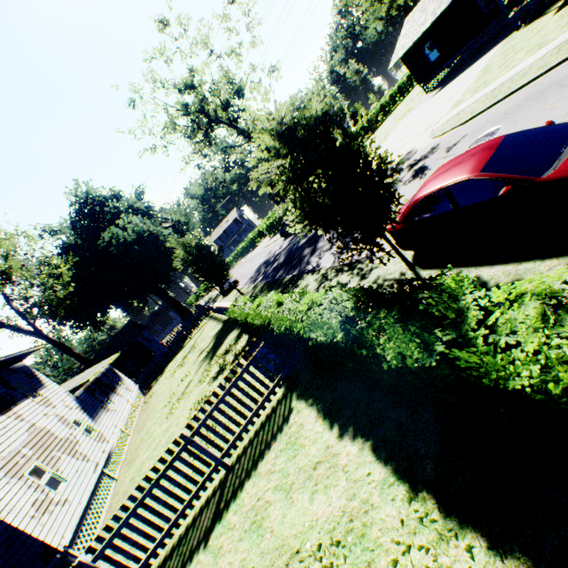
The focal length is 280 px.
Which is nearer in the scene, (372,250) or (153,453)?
(372,250)

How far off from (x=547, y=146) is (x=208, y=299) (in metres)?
51.2

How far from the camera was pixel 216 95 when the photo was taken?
2805 centimetres

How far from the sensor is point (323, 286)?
11.5 meters

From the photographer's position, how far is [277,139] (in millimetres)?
5832

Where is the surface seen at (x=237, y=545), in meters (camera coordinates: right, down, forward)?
(-0.88, 4.94, 5.36)

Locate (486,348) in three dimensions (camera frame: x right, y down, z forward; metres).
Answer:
(1.71, 0.54, 2.39)

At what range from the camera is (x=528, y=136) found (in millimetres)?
5203

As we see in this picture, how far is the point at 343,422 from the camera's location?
219 inches

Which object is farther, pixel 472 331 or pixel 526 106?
pixel 526 106

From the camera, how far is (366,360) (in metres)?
4.73

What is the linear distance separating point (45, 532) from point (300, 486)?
1025 cm

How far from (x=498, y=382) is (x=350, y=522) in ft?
10.6

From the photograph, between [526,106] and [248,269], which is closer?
[526,106]

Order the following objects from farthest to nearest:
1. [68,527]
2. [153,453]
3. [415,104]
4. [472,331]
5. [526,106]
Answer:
[415,104], [153,453], [68,527], [526,106], [472,331]

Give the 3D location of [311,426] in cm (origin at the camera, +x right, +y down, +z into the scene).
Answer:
(59, 311, 619)

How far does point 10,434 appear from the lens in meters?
11.8

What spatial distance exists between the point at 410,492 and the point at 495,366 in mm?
2509

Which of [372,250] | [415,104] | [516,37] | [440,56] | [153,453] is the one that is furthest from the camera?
[415,104]

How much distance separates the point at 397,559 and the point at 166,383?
76.2ft

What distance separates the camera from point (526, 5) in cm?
1742

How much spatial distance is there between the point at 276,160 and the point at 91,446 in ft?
56.8

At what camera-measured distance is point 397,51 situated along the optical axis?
92.5 ft
